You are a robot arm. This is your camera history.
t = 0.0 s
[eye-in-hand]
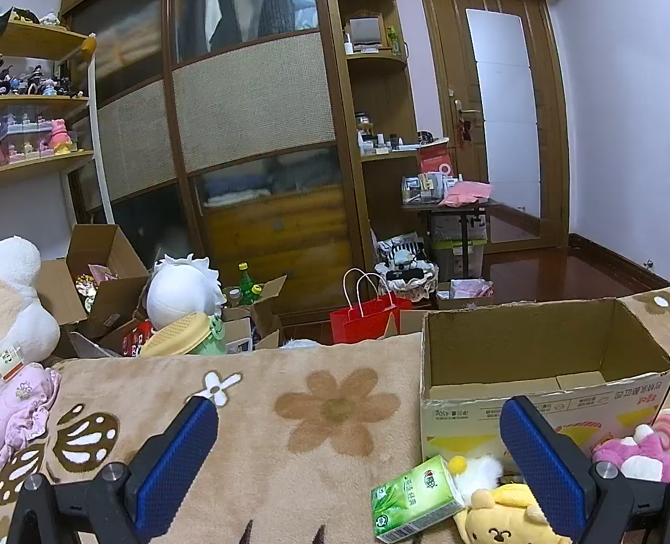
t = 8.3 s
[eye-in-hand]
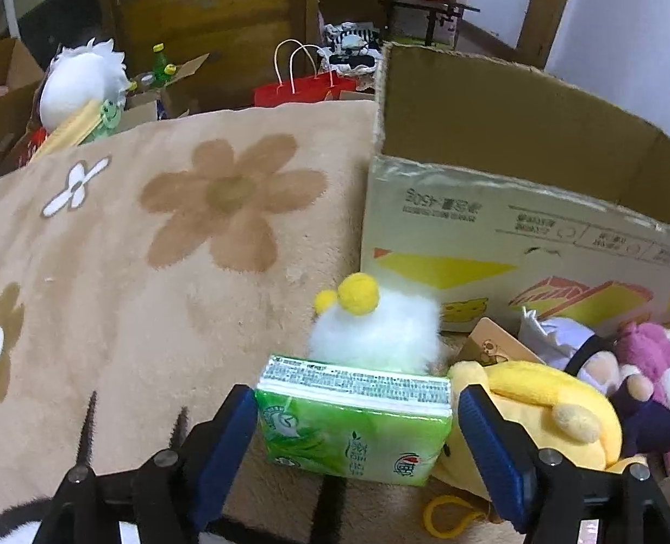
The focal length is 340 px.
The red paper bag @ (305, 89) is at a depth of 69 cm.
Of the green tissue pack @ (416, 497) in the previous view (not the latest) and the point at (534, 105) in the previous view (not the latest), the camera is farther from the point at (534, 105) in the previous view (not the latest).
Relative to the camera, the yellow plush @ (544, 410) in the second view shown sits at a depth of 10 cm.
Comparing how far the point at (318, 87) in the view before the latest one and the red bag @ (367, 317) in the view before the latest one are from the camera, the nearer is the red bag @ (367, 317) in the view before the latest one.
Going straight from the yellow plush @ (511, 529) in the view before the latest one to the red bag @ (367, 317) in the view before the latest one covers 77 cm.
